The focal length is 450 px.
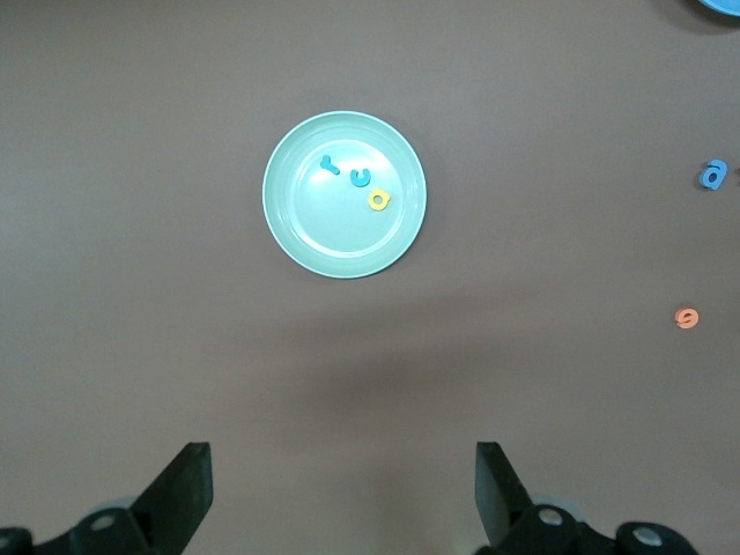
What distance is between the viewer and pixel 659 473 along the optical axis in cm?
61.1

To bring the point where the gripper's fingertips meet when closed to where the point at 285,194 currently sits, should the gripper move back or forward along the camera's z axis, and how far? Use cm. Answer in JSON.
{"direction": "forward", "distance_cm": 38.6}

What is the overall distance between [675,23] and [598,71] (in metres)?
0.10

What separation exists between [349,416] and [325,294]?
0.17m

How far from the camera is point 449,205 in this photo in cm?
55.9

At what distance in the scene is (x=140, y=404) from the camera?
24.32 inches

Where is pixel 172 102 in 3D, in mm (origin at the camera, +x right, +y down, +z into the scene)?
(-247, -222, 548)

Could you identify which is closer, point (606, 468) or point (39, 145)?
point (39, 145)

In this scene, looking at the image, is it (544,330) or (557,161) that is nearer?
(557,161)

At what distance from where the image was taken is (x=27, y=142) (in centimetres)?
56.2

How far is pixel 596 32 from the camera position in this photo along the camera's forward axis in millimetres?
520

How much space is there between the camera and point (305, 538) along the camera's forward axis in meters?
0.65

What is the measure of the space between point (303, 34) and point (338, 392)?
45.3cm

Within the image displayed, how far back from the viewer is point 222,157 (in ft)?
1.83

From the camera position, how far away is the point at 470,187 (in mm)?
555

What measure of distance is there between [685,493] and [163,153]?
2.728 feet

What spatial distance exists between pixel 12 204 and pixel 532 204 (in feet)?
2.19

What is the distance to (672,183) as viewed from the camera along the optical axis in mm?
546

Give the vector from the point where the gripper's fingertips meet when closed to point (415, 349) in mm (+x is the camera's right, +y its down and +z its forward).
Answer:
(66, 26, 428)

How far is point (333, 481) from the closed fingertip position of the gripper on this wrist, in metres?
0.52

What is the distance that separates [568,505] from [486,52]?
608 mm

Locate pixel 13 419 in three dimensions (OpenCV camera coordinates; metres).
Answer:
(-0.509, 0.193, 0.628)

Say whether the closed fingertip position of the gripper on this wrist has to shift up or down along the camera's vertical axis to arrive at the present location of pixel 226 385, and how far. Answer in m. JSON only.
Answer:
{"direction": "down", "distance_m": 0.078}

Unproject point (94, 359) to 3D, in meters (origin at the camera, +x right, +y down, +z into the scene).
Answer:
(-0.383, 0.105, 0.609)

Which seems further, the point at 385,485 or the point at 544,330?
the point at 385,485
